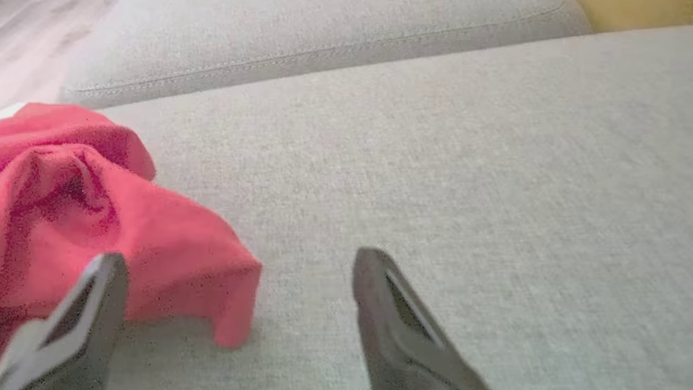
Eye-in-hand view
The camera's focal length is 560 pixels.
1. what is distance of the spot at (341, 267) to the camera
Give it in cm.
Roughly 21.4 cm from the viewpoint.
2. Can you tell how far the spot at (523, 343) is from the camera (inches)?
The spot at (523, 343) sits about 7.3 in away.
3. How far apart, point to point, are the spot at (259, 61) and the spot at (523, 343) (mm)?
Close to 423 mm.
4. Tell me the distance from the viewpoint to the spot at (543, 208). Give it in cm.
Estimated at 23.8 cm.
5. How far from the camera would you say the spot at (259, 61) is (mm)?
Depth: 544 mm.
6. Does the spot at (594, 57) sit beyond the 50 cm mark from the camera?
No.
